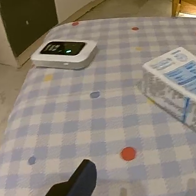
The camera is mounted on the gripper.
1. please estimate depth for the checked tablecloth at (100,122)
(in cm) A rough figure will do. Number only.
23
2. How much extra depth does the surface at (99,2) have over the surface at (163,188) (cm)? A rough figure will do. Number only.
145
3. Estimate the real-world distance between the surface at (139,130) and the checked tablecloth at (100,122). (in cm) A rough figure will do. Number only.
4
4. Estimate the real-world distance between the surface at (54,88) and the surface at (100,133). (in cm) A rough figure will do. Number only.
10
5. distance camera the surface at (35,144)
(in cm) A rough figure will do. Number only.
22
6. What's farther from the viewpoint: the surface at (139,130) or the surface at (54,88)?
surface at (54,88)
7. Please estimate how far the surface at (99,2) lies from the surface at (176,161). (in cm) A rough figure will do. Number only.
165
